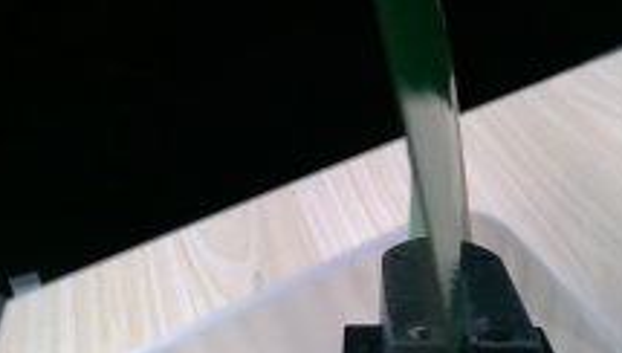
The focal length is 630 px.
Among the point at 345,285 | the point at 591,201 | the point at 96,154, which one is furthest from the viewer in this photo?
the point at 96,154

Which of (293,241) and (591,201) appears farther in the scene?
(293,241)

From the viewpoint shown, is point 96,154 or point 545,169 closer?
point 545,169

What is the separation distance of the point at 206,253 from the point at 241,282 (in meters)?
0.038

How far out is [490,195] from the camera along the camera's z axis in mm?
358

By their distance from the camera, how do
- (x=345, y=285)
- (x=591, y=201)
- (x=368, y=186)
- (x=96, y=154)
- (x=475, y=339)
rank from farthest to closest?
(x=96, y=154)
(x=368, y=186)
(x=591, y=201)
(x=345, y=285)
(x=475, y=339)

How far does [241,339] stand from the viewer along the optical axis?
225 mm

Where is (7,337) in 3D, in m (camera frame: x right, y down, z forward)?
(-0.179, 0.096, 0.381)

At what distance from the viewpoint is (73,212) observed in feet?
2.957

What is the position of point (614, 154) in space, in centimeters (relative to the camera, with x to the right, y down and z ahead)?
(17.8, -1.3, 35.5)

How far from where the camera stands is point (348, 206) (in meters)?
0.382

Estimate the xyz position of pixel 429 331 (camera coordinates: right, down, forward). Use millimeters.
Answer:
(15, 20, 77)

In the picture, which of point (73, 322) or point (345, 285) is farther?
point (73, 322)

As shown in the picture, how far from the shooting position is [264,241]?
38.0 cm

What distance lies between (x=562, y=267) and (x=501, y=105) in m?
0.145

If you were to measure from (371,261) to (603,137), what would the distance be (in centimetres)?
21.3

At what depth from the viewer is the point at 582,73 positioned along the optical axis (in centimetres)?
42.0

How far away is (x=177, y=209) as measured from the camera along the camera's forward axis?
933 mm

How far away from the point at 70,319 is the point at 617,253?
30.9 centimetres

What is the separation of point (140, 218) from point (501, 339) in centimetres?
89.6

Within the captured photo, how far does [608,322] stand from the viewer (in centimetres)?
27.5

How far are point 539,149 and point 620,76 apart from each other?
8.7cm

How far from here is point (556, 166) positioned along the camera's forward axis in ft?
1.181
